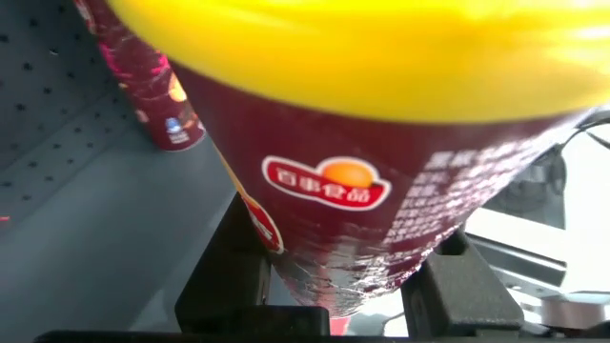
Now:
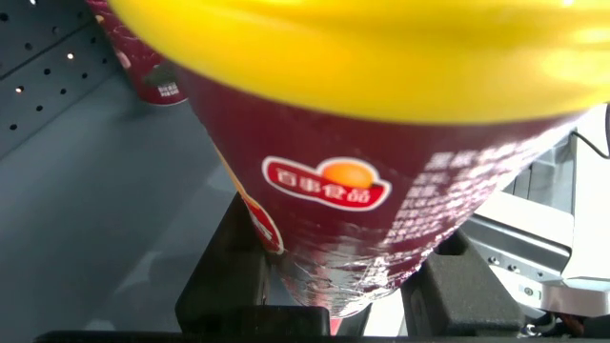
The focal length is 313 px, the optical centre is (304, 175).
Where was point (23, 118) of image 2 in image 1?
[57, 171]
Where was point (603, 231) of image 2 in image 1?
[597, 244]
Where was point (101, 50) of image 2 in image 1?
[121, 108]
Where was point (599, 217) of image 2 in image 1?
[591, 231]
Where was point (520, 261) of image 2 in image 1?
[519, 278]
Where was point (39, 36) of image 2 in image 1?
[73, 102]
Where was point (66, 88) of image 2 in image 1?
[92, 142]
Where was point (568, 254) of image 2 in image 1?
[564, 269]
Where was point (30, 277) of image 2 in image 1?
[63, 310]
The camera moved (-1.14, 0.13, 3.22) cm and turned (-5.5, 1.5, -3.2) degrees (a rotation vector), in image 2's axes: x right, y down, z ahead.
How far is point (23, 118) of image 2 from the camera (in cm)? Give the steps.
Same point in image 1: (57, 171)
Lens distortion: small
With the camera's turn undone = (57, 171) rotated by (5.5, -1.5, 3.2) degrees = (43, 126)
Disparity in x = 43 - 23 = 20 px
Pixels from centre = 43 - 304 = -261 px
Depth = (focal length * move right - pixels from centre * move ahead) / disparity = (313 * (-1.14) - (-261) * 3.22) / 20 = (-356.82 - (-840.42)) / 20 = 483.6 / 20 = 24.2 cm
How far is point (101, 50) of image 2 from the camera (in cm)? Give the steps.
Same point in image 1: (121, 108)
Lens distortion: small
With the camera's turn undone = (121, 108) rotated by (5.5, -1.5, 3.2) degrees = (110, 64)
Disparity in y = 64 - 50 = 14 px
Pixels from centre = 64 - 175 = -111 px
Depth = (focal length * move down - pixels from centre * move ahead) / disparity = (313 * 0.13 - (-111) * 3.22) / 14 = (40.69 - (-357.42)) / 14 = 398.11 / 14 = 28.4 cm
